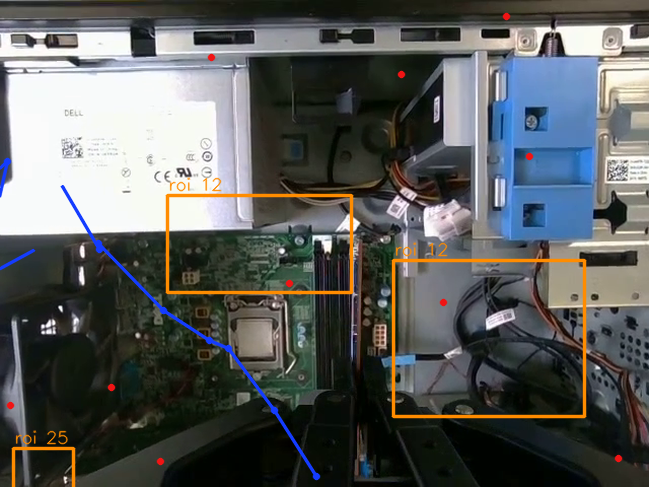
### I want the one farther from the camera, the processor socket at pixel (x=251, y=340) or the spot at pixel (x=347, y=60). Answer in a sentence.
That would be the processor socket at pixel (x=251, y=340).

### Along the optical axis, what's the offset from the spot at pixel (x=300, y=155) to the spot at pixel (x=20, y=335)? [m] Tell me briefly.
Around -0.143 m, I think.

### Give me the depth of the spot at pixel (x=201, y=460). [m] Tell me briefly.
Looks like 0.085 m.

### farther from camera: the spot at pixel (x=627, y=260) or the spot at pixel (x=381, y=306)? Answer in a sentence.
The spot at pixel (x=381, y=306) is further away.

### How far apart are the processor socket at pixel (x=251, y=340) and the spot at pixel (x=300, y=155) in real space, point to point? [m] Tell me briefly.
Best guess: 0.162 m.

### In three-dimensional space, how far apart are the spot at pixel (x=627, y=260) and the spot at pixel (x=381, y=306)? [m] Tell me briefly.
0.180 m or so.

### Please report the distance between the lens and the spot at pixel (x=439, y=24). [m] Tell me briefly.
Approximately 0.177 m.

